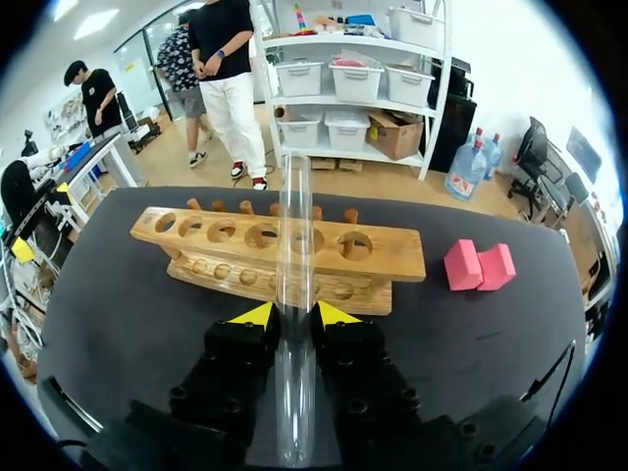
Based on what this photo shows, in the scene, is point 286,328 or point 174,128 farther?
point 174,128

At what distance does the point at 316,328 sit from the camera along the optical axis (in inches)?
3.65

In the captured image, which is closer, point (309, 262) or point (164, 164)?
point (309, 262)

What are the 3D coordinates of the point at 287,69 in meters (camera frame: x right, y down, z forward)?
(-0.082, -0.947, 0.958)

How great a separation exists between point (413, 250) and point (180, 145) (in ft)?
9.551

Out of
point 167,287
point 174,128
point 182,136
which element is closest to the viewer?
point 167,287

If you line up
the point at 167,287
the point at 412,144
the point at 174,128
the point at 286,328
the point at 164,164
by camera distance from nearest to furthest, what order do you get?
the point at 286,328 → the point at 167,287 → the point at 412,144 → the point at 164,164 → the point at 174,128

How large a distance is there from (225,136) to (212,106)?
0.276m

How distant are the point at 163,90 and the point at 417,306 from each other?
14.939 ft

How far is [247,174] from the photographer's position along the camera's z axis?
1626 millimetres

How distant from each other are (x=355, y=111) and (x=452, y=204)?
0.992 meters

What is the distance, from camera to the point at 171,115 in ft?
9.761

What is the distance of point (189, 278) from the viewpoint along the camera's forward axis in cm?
19.5

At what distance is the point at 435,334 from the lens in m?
0.149

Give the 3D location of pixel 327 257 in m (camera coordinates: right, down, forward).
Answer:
(0.014, 0.016, 0.116)

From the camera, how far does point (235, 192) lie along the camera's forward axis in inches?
11.45

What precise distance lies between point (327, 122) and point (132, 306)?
4.606 ft

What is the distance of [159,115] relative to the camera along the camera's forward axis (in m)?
2.728

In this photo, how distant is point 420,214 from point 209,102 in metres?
1.355

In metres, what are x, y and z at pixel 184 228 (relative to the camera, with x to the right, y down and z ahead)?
(-0.093, -0.001, 0.147)

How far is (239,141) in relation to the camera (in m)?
1.247

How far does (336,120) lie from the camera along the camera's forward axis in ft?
4.151

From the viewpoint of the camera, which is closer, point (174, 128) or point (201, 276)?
point (201, 276)
